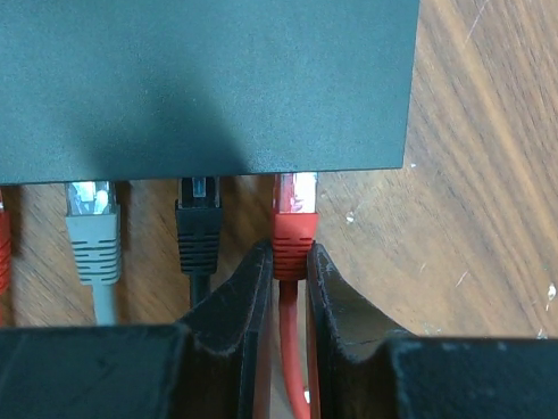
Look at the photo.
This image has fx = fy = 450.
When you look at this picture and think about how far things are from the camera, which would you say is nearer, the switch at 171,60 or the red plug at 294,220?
The switch is closer.

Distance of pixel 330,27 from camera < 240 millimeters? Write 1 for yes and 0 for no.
1

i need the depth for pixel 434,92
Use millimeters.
The camera is 148 millimeters from pixel 434,92.

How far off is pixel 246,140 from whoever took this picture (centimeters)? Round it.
Maybe 11 centimeters.

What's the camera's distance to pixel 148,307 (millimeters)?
I'd estimate 153 millimeters.

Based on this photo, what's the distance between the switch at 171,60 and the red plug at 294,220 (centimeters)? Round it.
Around 6 centimeters, point to point.

